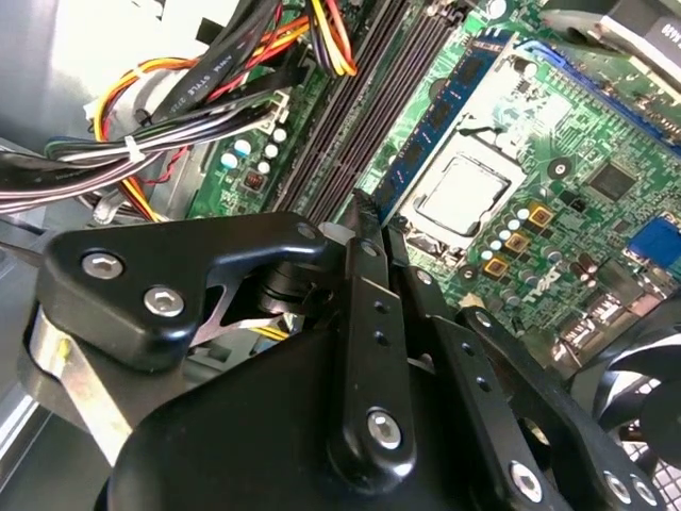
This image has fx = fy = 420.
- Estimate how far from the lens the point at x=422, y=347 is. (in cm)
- Roughly 9.9 centimetres from the viewpoint.
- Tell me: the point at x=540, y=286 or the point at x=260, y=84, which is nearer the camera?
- The point at x=260, y=84 is the nearer one.
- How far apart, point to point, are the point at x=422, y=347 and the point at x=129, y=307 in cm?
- Best guess: 6.3 centimetres.
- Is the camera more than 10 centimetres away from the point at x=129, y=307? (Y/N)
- N
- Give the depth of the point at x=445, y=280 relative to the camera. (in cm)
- The camera is 24.9 centimetres from the point at x=445, y=280.
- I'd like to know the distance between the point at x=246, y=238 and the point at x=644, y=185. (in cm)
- I'd say 22.0 centimetres.
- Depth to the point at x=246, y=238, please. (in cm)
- 9.8 centimetres.
